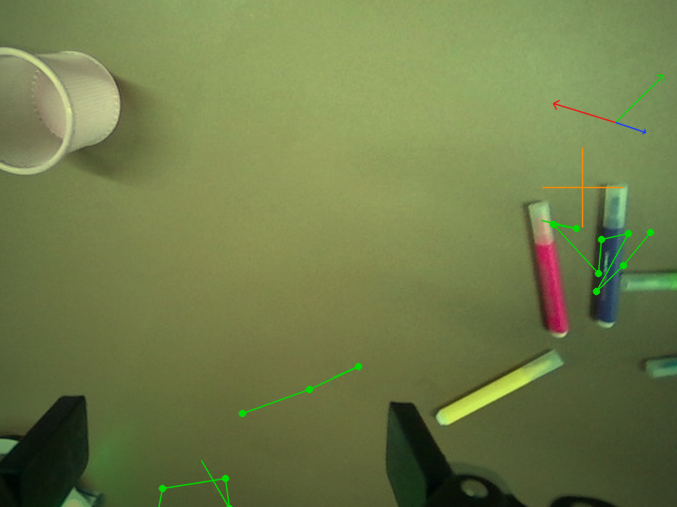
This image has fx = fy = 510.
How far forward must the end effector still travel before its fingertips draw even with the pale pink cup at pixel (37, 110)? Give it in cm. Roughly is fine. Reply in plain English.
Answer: The approach-axis offset between the TCP and the pale pink cup at pixel (37, 110) is 31cm.
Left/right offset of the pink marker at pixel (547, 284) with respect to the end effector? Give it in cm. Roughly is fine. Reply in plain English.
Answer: The lateral offset of the pink marker at pixel (547, 284) from the gripper fingertips is 26cm to the right.
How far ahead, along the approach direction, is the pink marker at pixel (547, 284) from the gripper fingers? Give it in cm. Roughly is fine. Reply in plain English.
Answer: The along-axis distance from the fingertips to the pink marker at pixel (547, 284) works out to 29cm.
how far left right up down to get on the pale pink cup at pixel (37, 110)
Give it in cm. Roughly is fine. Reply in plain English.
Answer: To line the gripper up with the pale pink cup at pixel (37, 110), it should move 20cm to the left and 15cm up.
